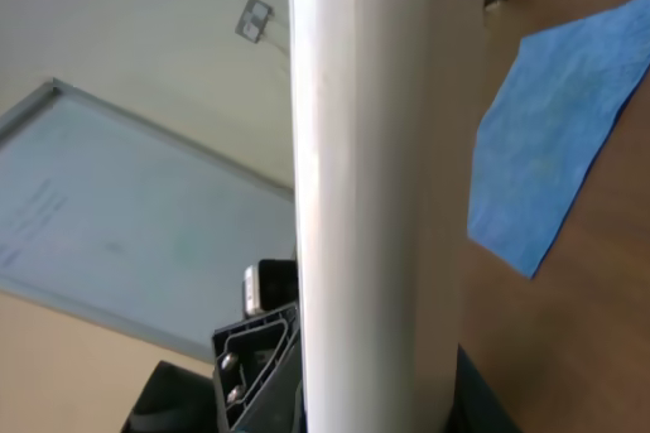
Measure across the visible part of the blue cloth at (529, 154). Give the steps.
Real span ≈ 30.5 cm
Edges: (480, 244), (611, 9)
Span in the image = √((611 - 480)² + (244 - 9)²) = 269 px
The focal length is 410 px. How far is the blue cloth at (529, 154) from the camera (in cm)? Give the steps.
Distance = focal length × real span / span in the image = 410 × 30.5 / 269 = 46.5 cm
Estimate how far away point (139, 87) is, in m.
1.442
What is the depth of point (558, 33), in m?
0.557
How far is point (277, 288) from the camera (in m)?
0.318
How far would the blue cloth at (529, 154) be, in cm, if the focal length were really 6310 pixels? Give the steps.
Distance = focal length × real span / span in the image = 6310 × 30.5 / 269 = 715.4 cm
